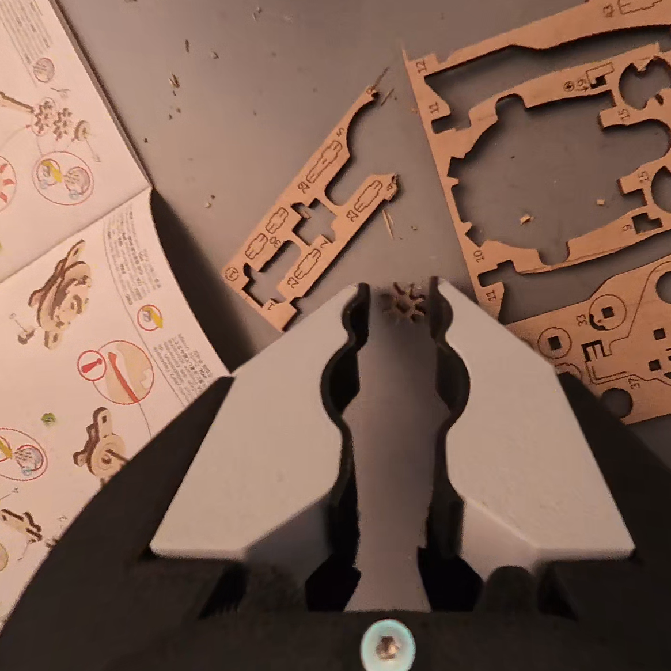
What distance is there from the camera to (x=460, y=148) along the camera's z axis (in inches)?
5.66

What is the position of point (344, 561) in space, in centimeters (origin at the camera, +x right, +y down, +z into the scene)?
(0.5, 8.0, 16.8)

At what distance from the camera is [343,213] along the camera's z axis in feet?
0.520

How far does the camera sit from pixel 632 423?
5.44 inches

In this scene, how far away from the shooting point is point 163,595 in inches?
2.50

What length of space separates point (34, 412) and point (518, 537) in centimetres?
17.4

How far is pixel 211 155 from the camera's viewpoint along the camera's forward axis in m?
0.174

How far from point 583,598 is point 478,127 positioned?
0.438 ft

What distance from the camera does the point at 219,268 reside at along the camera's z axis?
0.176m

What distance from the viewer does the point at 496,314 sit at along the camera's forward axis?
0.475 feet

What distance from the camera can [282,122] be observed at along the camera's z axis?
0.166m

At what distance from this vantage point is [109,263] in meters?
0.173

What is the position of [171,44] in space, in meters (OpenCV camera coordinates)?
(-0.056, -0.105, 0.176)

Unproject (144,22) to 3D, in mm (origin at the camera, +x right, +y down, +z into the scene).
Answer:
(-66, -114, 178)
